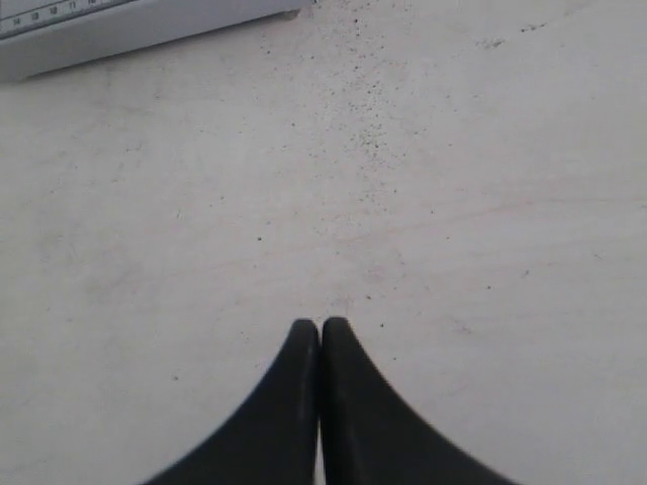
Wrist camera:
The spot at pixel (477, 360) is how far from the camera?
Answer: Approx. 0.19 m.
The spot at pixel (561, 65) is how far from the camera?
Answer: Approx. 0.20 m.
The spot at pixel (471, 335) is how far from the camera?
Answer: Approx. 0.19 m.
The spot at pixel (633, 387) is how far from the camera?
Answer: Approx. 0.18 m.
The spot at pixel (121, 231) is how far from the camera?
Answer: Approx. 0.24 m.
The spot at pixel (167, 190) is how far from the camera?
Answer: Approx. 0.24 m.
